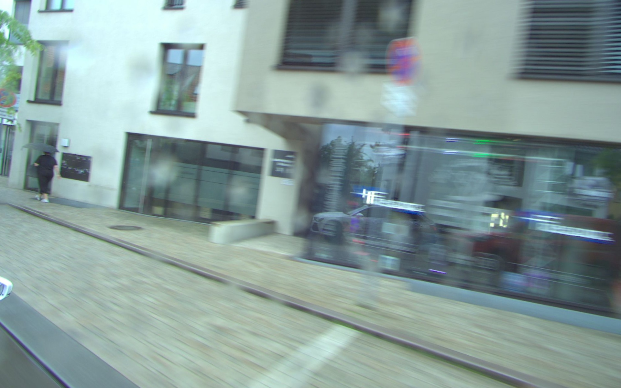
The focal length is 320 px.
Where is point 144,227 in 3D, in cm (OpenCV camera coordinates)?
(-448, 63, 851)

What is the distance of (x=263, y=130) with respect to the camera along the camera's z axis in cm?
999

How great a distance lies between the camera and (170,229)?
8.68 meters

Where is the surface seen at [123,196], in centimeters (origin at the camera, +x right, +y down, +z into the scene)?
(-688, -23, 1162)

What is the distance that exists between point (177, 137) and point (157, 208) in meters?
3.79

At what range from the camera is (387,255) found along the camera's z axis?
6.21 metres

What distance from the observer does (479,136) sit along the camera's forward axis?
18.2 ft

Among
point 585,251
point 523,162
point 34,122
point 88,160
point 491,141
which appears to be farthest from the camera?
point 34,122

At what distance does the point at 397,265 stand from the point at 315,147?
555 centimetres

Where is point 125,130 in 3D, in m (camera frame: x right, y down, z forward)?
(-6.71, -2.52, 11.49)

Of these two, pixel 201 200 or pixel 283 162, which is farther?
pixel 201 200

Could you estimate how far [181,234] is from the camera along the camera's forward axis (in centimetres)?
798

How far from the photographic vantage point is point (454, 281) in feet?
19.6

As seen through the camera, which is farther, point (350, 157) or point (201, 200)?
point (201, 200)

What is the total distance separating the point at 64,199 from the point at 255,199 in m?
7.91

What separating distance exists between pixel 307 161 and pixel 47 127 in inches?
428

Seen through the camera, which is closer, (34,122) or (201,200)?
(201,200)

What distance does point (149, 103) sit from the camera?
1125 cm

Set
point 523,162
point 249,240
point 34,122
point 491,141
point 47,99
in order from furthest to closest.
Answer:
point 34,122, point 47,99, point 249,240, point 491,141, point 523,162

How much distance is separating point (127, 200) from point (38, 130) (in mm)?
4892

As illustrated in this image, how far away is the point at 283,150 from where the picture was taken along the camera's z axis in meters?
9.80

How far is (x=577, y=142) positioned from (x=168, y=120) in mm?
11094

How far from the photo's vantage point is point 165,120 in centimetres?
1103
